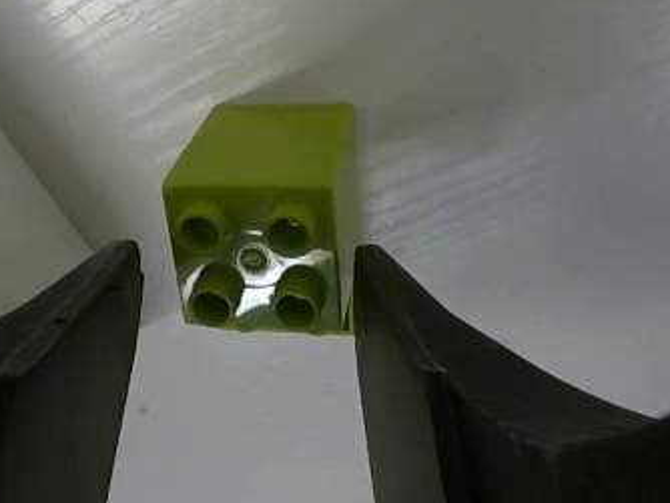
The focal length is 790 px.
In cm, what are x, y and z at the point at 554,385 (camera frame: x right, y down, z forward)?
(2.3, 1.4, 8.8)

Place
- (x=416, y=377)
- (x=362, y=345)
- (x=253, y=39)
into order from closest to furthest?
(x=416, y=377)
(x=362, y=345)
(x=253, y=39)

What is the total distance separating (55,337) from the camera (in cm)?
9.8

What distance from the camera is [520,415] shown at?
76mm

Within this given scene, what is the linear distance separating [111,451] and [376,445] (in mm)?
44

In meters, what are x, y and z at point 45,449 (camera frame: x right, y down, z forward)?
(-0.035, 0.024, 0.094)

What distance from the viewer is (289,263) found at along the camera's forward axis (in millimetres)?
141

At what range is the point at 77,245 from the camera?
0.189 metres

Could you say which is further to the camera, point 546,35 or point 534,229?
point 534,229

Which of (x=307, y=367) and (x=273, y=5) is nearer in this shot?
(x=273, y=5)

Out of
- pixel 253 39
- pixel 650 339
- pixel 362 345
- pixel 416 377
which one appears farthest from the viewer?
pixel 650 339

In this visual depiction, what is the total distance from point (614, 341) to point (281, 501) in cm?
10.4

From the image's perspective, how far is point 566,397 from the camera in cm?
8.3

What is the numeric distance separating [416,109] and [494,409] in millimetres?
98

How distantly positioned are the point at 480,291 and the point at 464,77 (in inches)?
2.06

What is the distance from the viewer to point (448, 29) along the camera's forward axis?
0.155 meters

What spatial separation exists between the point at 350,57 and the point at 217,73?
29 millimetres

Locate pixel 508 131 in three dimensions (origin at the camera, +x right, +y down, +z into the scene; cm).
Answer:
(3.6, -2.5, 16.5)

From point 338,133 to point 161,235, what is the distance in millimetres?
60

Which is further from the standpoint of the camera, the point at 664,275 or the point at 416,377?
the point at 664,275

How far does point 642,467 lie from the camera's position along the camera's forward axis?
0.137 ft

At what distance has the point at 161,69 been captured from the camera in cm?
16.7

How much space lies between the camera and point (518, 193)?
0.172 meters
